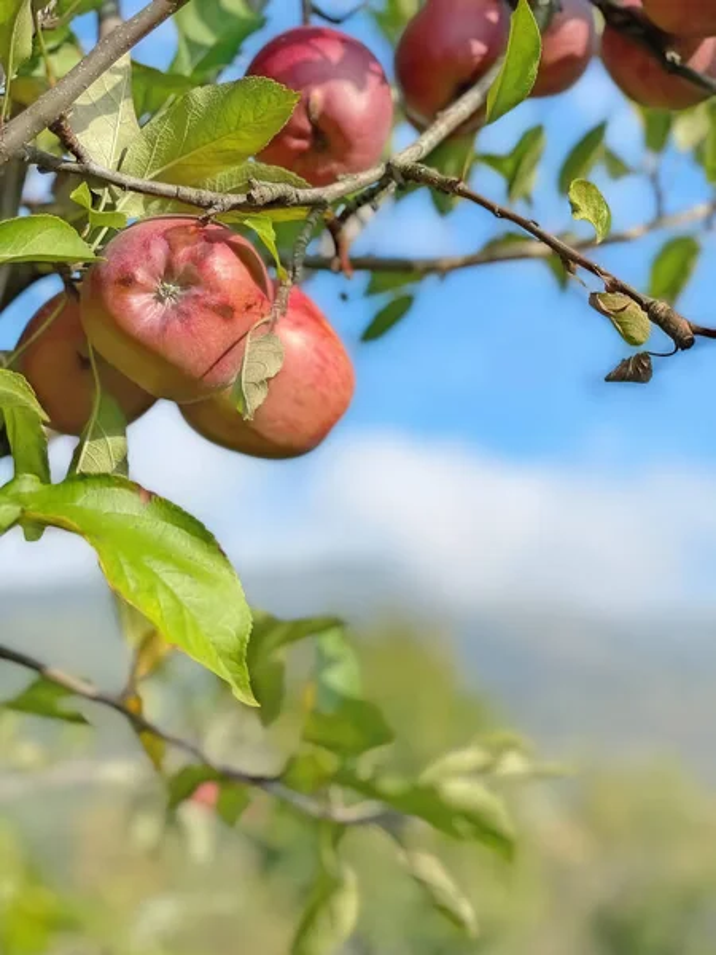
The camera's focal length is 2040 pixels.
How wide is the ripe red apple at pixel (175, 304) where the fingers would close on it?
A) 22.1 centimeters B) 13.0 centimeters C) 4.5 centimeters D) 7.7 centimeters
D) 7.7 centimeters

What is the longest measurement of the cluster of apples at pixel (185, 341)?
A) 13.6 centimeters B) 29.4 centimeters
A) 13.6 centimeters

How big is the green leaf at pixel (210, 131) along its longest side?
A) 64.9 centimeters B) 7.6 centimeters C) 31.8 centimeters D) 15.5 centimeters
B) 7.6 centimeters

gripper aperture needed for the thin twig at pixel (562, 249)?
0.5 centimeters.

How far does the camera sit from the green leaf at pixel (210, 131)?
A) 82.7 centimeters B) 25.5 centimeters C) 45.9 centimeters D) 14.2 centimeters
A) 82.7 centimeters

